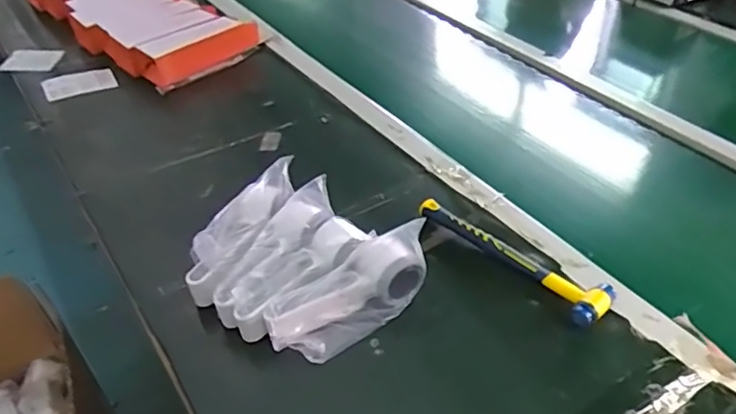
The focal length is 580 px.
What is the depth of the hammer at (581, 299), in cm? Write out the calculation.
Edges: (418, 212), (611, 306)
Physical span across the view ≈ 24.2 cm
Span in pixels = √((611 − 418)² + (306 − 212)²) = 215 px
Depth = focal length × physical span ÷ span in pixels = 580 × 24.2 ÷ 215 = 65.3 cm
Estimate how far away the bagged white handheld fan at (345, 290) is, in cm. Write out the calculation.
Edges: (273, 347), (422, 250)
Physical span across the view ≈ 18.0 cm
Span in pixels = √((422 − 273)² + (347 − 250)²) = 178 px
Depth = focal length × physical span ÷ span in pixels = 580 × 18.0 ÷ 178 = 58.7 cm
